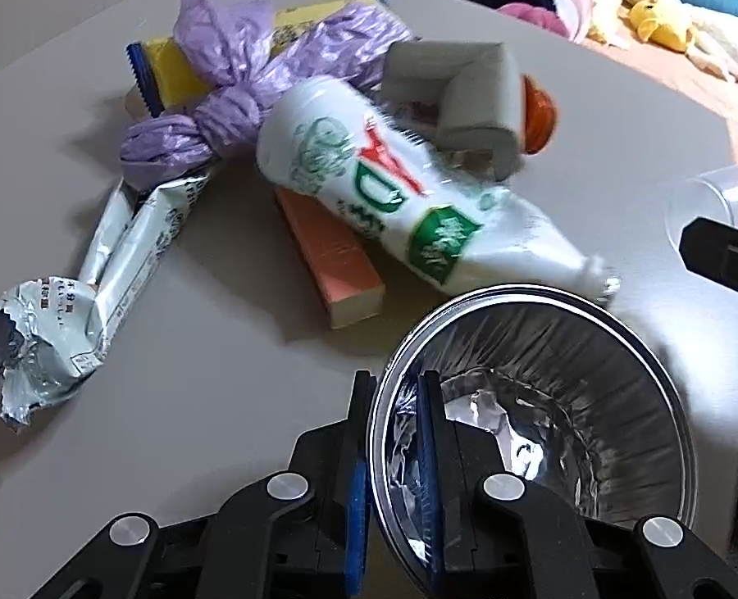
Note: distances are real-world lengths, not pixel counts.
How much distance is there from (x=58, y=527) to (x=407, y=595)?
10.9 cm

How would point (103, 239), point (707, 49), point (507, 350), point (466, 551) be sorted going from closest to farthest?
point (466, 551)
point (507, 350)
point (103, 239)
point (707, 49)

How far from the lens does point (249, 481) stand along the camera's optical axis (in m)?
0.144

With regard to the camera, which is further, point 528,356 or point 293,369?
point 293,369

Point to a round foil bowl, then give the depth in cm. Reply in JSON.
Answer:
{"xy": [553, 428], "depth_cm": 12.4}

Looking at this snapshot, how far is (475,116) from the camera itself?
0.177m

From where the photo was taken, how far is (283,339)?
0.569ft

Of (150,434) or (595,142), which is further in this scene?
(595,142)

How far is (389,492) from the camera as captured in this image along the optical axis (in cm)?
8.9

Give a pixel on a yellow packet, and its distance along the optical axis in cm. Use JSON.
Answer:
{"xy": [168, 67], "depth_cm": 19.8}

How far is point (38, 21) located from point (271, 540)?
1.306 ft

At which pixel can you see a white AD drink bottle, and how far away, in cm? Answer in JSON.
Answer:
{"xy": [398, 190], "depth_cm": 16.2}

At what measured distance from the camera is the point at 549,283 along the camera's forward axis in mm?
162

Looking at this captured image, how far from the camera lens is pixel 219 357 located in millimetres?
167

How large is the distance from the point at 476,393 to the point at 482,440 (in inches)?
1.20

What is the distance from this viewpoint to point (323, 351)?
17.3 cm

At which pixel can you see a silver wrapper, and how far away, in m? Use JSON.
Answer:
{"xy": [86, 297], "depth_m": 0.143}

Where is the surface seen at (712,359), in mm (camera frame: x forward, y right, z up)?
(184, 150, -28)

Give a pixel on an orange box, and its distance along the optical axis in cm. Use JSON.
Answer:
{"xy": [328, 264], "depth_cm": 17.1}

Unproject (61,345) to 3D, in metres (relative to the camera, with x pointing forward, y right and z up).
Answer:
(0.131, -0.092, -0.015)

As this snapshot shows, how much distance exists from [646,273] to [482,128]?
0.351ft

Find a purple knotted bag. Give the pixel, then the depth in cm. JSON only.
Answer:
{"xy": [250, 92], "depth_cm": 19.1}

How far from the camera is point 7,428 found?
5.49 inches
